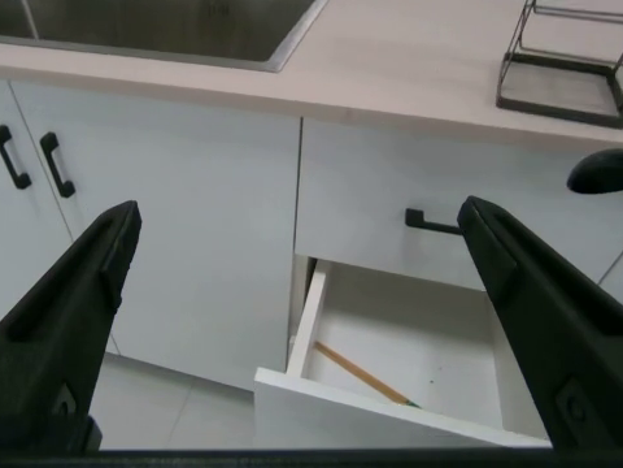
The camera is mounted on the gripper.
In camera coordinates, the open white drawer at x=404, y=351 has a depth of 718 mm.
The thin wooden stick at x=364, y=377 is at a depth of 676 mm.
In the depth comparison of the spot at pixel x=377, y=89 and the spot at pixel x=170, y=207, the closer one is the spot at pixel x=377, y=89.
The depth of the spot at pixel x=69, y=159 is 576 mm.
